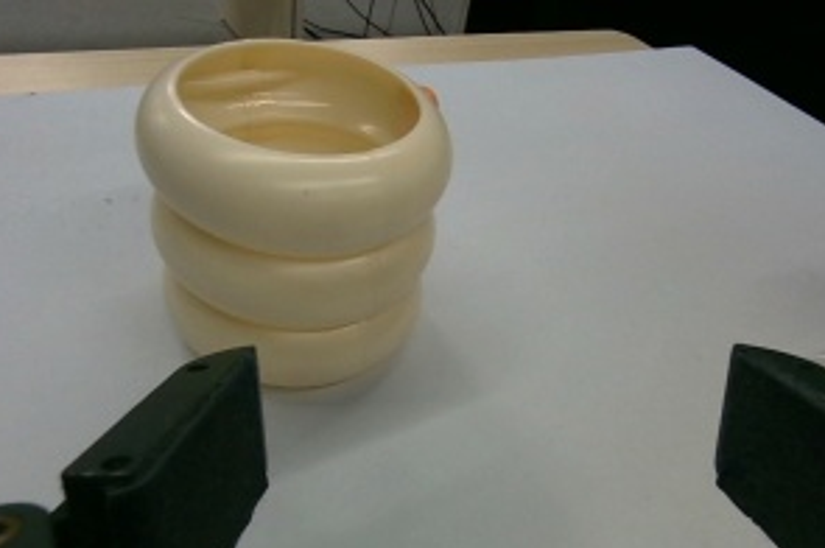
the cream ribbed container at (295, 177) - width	9.6 cm
